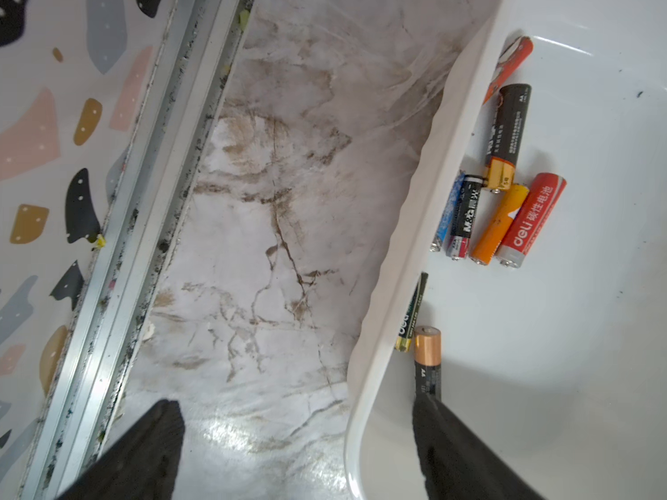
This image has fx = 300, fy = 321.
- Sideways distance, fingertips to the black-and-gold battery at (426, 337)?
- right 7.1 centimeters
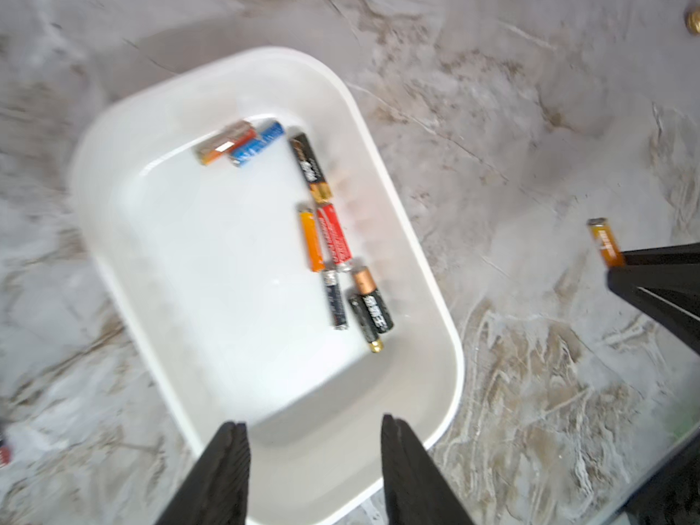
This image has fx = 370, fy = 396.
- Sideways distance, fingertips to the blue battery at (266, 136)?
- left 3.6 centimeters
